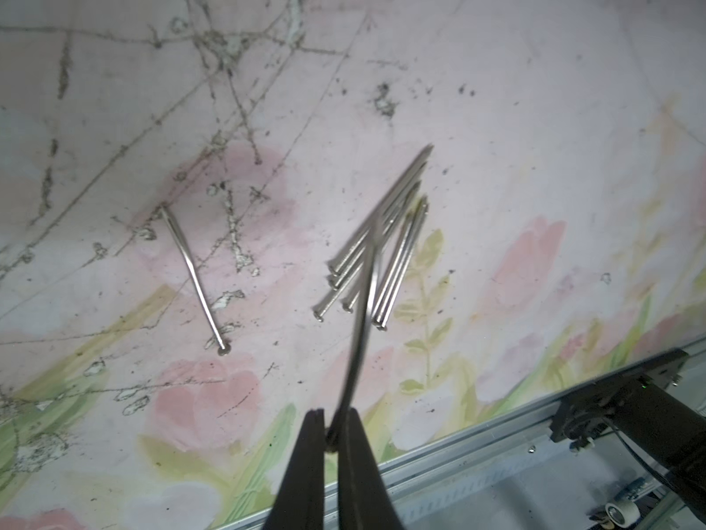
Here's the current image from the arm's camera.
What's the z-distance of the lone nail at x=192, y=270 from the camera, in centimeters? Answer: Approximately 12.6cm.
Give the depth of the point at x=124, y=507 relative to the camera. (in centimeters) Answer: 17.7cm from the camera.
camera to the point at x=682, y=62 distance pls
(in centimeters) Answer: Its depth is about 18.4cm.
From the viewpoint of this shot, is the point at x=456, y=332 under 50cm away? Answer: Yes
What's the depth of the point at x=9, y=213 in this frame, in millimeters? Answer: 93mm from the camera.
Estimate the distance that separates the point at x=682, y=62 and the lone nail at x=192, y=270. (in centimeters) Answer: About 28.9cm.
